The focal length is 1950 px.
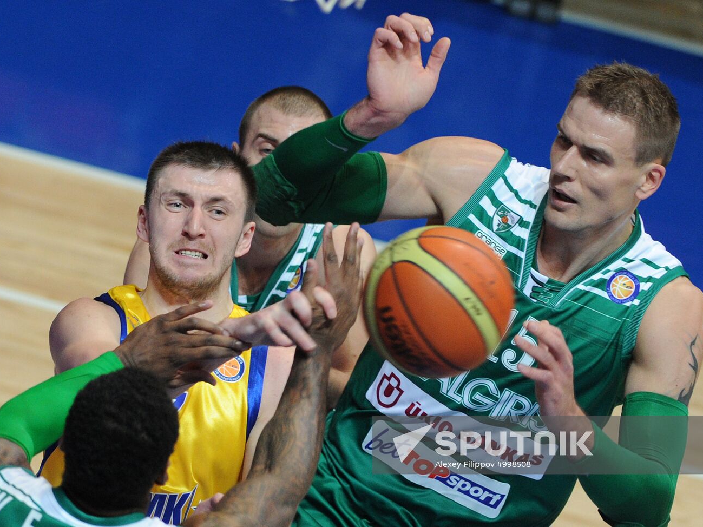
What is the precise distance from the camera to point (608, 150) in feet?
21.3

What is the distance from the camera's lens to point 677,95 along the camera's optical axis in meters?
22.6

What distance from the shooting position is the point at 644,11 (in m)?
28.0

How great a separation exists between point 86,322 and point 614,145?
6.11 feet

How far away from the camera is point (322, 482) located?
7179 millimetres

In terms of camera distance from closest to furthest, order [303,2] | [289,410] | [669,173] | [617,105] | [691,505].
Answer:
[289,410] < [617,105] < [691,505] < [669,173] < [303,2]

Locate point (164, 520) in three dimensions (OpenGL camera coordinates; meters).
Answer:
(-0.62, -0.85, -6.43)

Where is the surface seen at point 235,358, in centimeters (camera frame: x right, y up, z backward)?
(-41, -34, -689)

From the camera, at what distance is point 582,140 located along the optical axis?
6.55m

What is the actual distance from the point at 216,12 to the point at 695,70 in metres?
6.19

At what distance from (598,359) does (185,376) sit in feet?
6.15

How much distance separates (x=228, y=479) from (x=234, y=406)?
0.26 m

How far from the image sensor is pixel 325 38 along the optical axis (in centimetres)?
2239

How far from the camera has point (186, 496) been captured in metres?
6.49

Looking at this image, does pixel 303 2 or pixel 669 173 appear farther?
pixel 303 2

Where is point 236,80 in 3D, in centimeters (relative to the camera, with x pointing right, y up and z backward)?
(-115, 183, -1945)

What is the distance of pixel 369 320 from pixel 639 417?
973mm

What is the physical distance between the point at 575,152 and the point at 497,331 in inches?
40.3

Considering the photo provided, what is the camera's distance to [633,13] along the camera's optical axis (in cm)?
2767

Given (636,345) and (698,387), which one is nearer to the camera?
(636,345)

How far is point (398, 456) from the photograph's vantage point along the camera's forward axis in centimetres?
707

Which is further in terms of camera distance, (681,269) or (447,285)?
(681,269)

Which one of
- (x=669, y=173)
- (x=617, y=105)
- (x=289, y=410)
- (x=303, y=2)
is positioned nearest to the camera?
(x=289, y=410)
